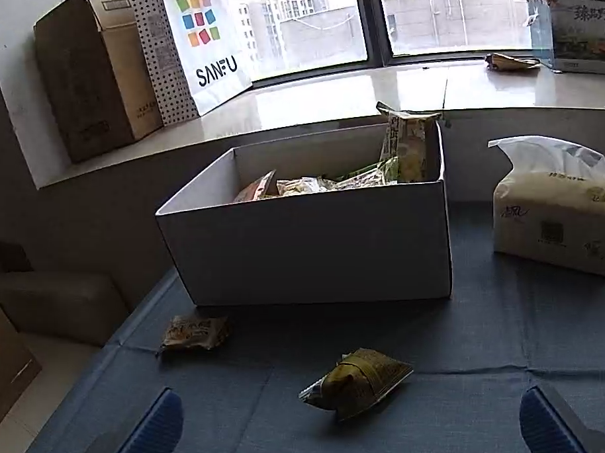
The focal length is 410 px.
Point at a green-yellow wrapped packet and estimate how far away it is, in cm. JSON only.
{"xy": [358, 383], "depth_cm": 28.0}
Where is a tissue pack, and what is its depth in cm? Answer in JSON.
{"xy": [557, 211], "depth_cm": 35.0}
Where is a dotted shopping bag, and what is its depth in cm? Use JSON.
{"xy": [196, 34], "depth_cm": 81.8}
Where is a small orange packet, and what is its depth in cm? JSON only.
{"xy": [193, 333], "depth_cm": 37.8}
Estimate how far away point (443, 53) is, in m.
0.916
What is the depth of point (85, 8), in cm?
59.9
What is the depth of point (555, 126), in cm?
44.3
